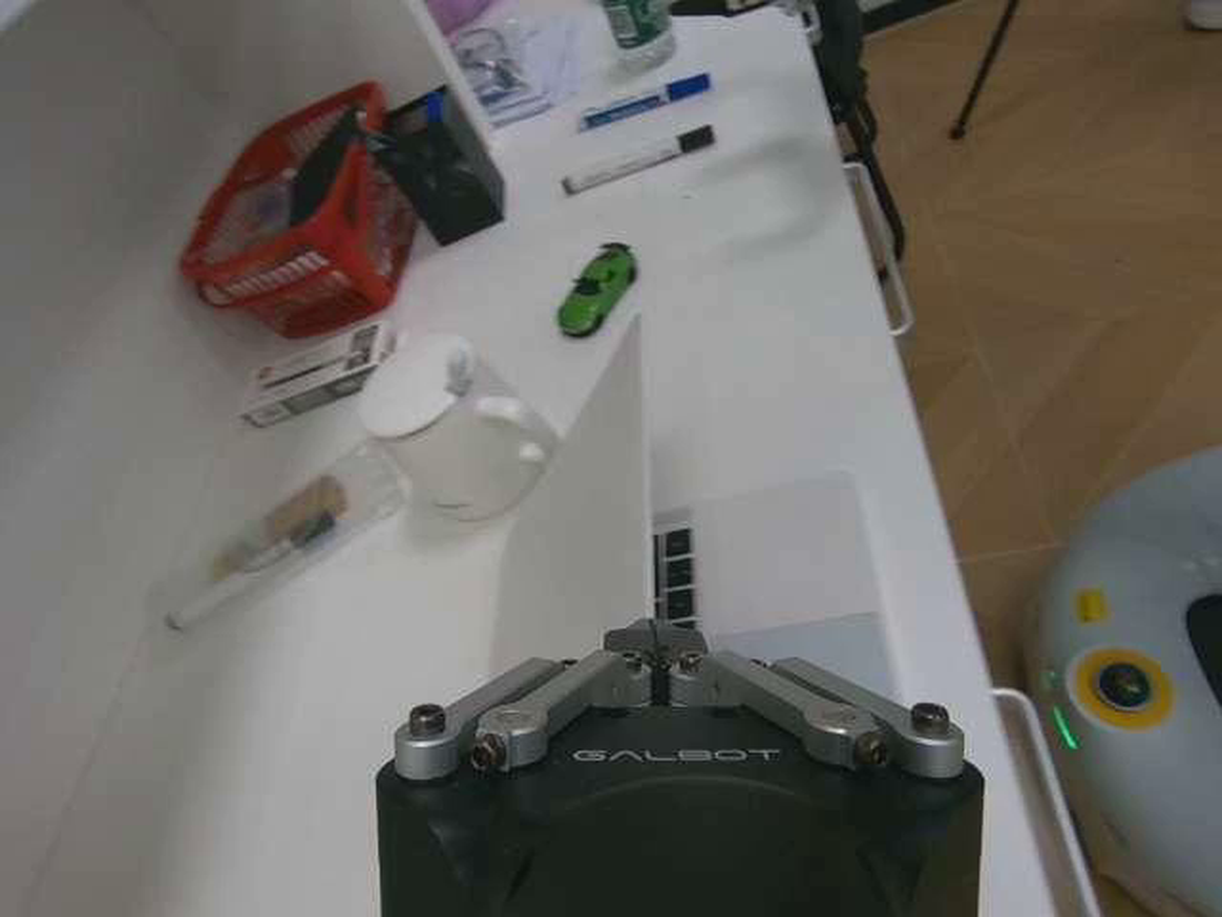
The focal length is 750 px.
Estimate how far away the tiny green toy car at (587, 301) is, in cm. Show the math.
True size ≈ 8.5 cm
Edges: (564, 333), (629, 248)
Apparent size = √((629 − 564)² + (333 − 248)²) = 107 px
Distance from the camera = focal length × true size / apparent size = 750 × 8.5 / 107 = 59.6 cm
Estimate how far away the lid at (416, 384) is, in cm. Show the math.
True size ≈ 8.0 cm
Edges: (367, 430), (464, 341)
Apparent size = √((464 − 367)² + (430 − 341)²) = 132 px
Distance from the camera = focal length × true size / apparent size = 750 × 8.0 / 132 = 45.5 cm
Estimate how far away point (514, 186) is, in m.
0.757
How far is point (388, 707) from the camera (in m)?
0.455
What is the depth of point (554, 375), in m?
0.567
